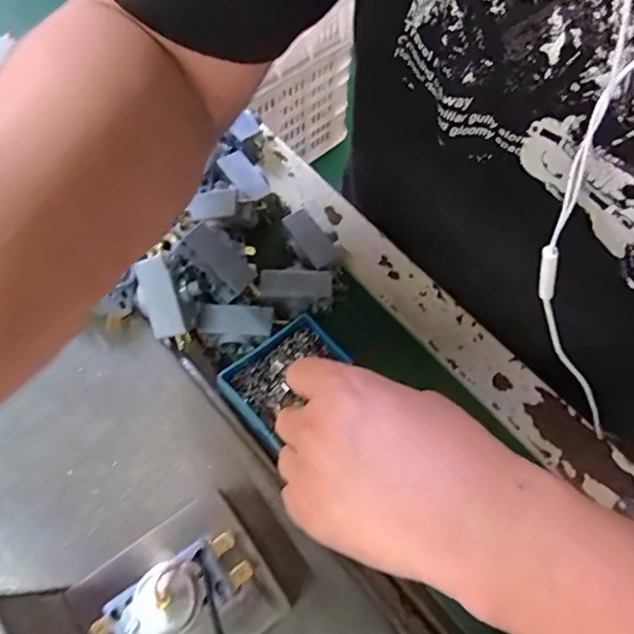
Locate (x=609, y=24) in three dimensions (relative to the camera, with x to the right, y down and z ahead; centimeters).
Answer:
(10.6, -10.6, 19.4)

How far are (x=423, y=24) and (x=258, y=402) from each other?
219 mm

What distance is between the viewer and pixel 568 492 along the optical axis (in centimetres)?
18.6

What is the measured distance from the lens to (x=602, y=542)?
17.4 centimetres

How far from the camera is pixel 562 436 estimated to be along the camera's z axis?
323mm

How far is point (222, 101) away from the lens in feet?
0.876

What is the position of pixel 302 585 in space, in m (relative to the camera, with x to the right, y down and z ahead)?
(-0.007, 0.133, 0.265)

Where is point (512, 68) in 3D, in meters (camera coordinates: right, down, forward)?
(0.083, -0.105, 0.227)

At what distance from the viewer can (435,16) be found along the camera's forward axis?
0.788ft

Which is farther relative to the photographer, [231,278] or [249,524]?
[231,278]

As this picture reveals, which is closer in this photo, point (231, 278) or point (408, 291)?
point (231, 278)

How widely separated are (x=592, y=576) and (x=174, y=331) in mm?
234

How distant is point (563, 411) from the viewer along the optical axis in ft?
1.083

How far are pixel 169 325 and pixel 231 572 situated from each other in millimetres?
139

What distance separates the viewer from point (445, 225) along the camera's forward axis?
37.1 cm

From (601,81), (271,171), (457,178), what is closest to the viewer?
(601,81)

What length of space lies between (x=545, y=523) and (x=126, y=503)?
0.200 m

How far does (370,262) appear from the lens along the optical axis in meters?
0.374

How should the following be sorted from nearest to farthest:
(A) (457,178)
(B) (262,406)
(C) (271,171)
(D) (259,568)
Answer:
(D) (259,568) → (B) (262,406) → (A) (457,178) → (C) (271,171)

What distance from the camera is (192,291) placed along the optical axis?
0.317 metres

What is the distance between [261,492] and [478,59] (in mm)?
237

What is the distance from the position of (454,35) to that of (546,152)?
74 millimetres

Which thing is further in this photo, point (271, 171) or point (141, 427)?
point (271, 171)
